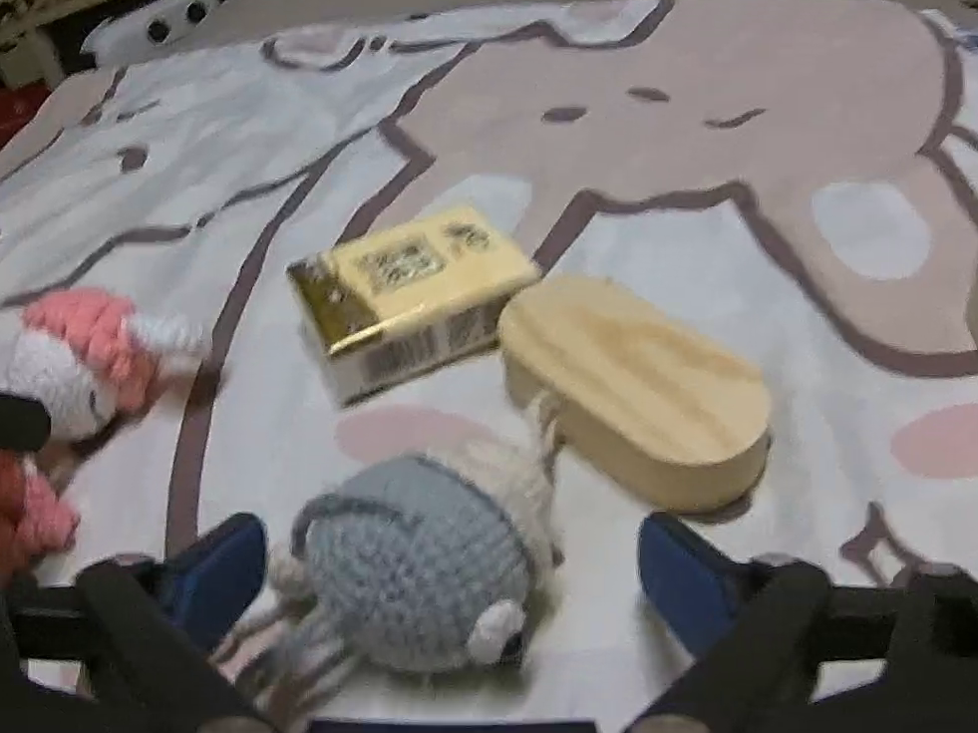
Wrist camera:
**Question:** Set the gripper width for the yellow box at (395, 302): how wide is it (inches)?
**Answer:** 2.9 inches

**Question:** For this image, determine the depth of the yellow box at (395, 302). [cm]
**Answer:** 23.4 centimetres

